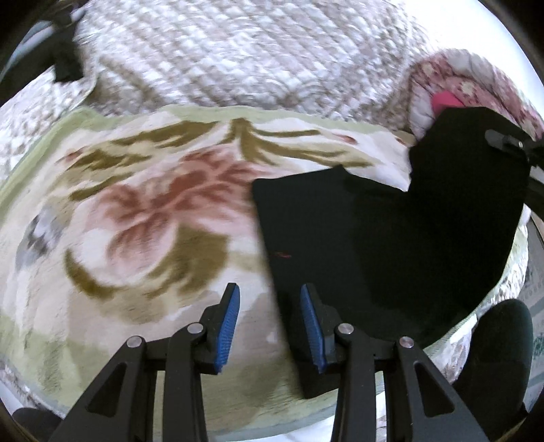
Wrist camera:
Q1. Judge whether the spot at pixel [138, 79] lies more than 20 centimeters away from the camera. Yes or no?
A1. yes

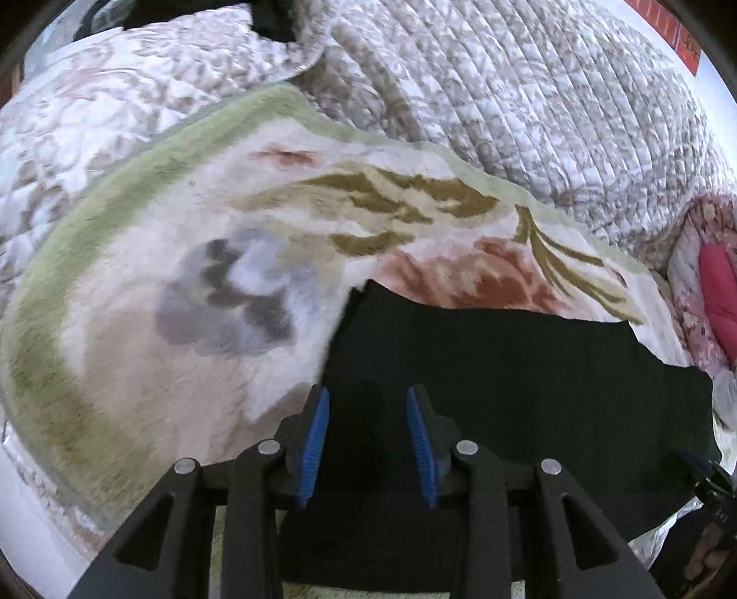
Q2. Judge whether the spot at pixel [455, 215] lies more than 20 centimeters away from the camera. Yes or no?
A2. yes

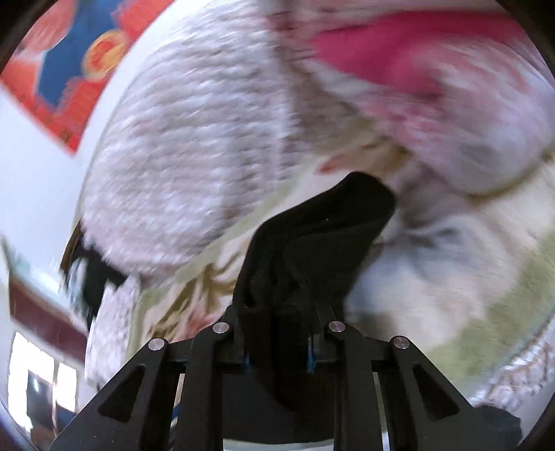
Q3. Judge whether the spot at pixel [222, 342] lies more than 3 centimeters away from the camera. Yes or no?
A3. yes

